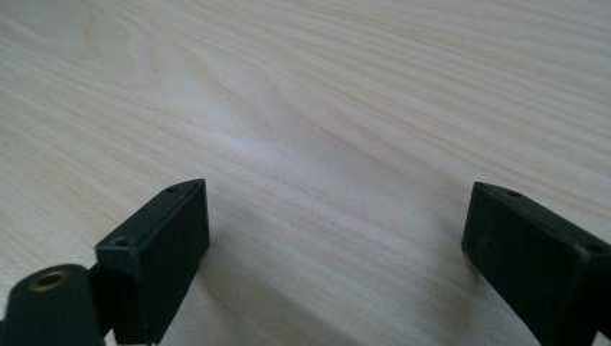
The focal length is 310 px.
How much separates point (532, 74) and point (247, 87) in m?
0.126

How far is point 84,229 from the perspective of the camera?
0.341ft

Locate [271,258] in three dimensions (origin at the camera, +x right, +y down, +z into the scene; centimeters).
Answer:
(-1.1, 2.7, 10.0)

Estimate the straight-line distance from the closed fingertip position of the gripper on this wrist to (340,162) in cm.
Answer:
1.2

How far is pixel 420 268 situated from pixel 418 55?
9.7cm

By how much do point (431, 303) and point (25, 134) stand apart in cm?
16.0

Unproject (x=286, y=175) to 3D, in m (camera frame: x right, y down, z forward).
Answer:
(-0.007, 0.001, 0.114)

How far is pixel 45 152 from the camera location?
0.389ft

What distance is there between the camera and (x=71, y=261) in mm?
99

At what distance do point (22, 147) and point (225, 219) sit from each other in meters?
0.087

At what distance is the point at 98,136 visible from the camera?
0.122 m

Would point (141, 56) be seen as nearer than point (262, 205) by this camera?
No

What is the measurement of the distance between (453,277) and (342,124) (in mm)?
66

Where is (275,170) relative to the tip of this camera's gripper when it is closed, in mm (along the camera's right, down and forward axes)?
(-19, -7, 2)

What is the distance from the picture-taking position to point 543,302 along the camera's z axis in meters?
0.063

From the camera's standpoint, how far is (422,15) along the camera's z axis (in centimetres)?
15.8

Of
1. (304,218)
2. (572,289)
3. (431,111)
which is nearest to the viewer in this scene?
(572,289)

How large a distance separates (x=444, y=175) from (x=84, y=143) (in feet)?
0.450

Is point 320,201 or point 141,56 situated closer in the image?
point 320,201

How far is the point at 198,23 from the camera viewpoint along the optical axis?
15.5 centimetres

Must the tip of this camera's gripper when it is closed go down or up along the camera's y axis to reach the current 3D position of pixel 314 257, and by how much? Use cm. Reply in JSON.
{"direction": "down", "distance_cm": 2.0}

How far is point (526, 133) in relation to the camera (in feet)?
0.402

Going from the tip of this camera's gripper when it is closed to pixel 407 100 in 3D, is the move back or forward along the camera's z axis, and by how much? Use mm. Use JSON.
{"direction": "forward", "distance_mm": 19}

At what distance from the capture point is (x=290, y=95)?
132 millimetres

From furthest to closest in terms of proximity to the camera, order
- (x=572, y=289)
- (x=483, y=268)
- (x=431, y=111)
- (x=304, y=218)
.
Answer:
(x=431, y=111), (x=304, y=218), (x=483, y=268), (x=572, y=289)

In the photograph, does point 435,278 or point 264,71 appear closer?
point 435,278

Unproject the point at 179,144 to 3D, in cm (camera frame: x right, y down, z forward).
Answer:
(-4.8, -1.1, 12.0)
